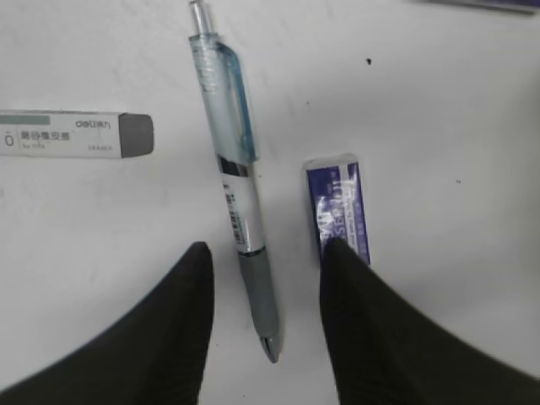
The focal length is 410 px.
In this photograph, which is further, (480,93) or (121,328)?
(480,93)

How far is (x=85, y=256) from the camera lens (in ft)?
0.569

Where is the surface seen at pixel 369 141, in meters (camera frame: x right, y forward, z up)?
(0.038, 0.159, 0.018)

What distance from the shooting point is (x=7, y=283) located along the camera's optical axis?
17.7cm

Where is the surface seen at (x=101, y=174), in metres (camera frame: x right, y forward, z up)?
(-0.066, 0.163, 0.005)

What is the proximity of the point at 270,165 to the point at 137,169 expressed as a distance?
0.052m

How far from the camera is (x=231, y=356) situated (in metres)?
0.188

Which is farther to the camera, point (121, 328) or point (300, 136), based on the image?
point (300, 136)

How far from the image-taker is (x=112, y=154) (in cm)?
15.0

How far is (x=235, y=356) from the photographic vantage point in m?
0.188

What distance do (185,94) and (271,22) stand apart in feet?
0.132

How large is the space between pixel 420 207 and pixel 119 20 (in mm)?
133

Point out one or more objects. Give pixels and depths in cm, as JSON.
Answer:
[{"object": "blue-barrelled pen", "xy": [232, 180], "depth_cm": 15.4}, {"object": "purple eraser", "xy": [337, 207], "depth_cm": 15.6}]

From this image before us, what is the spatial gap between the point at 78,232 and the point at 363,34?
0.442 feet

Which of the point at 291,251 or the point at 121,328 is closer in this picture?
the point at 121,328

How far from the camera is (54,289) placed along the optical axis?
17.8 cm

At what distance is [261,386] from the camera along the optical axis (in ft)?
0.634

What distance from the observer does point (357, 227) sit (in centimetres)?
15.8
